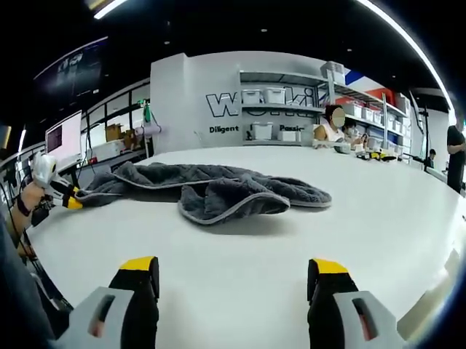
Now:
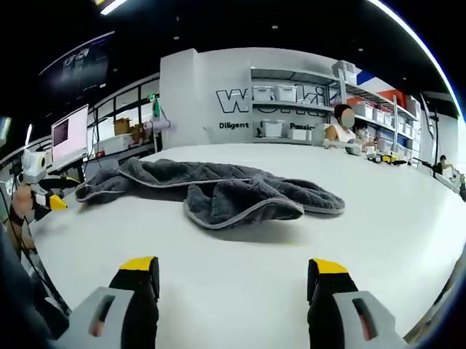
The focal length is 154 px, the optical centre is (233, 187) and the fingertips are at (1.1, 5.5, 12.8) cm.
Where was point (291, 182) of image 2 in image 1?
[278, 180]
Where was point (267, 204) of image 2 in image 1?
[255, 198]
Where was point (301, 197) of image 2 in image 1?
[287, 192]
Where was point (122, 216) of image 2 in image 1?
[118, 218]
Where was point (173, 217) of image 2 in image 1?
[168, 217]
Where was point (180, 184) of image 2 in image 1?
[173, 185]
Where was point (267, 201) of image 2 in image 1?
[255, 195]
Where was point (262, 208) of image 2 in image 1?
[250, 202]
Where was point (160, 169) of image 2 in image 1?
[154, 172]
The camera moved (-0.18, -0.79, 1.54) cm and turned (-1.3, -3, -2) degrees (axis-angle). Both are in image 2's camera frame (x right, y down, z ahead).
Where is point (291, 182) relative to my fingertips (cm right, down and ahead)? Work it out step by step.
Same point in image 1: (278, 180)
Lens distortion: small
Without the rotation = (278, 180) rotated by (1.3, 3, 2) degrees = (287, 178)
Parallax in x = 287 - 291 = -4 px, too small to triangulate
Depth by eye ≈ 26.1 cm
Right of the camera ≈ 10.3 cm
Down from the camera ≈ -0.8 cm
Offset = (right, down, depth) - fingertips = (10.3, -0.8, 26.1) - (1.1, 5.5, 12.8) = (9.2, -6.3, 13.3) cm
Between the fingers? no
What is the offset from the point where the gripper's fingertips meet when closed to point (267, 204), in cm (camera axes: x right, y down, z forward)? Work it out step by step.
Same point in image 1: (255, 198)
Lens distortion: small
Without the rotation = (255, 198) rotated by (1.3, 3, 2) degrees = (263, 195)
Parallax in y = 195 - 204 = -9 px, too small to triangulate
Depth by eye ≈ 16.5 cm
Right of the camera = (x - centre x) · depth / focal length = (267 - 233) · 16.5 / 154 = 3.6 cm
Down from the camera = (y - centre y) · depth / focal length = (204 - 187) · 16.5 / 154 = 1.8 cm
Offset = (right, down, depth) - fingertips = (3.6, 1.8, 16.5) - (1.1, 5.5, 12.8) = (2.5, -3.7, 3.7) cm
Between the fingers? no
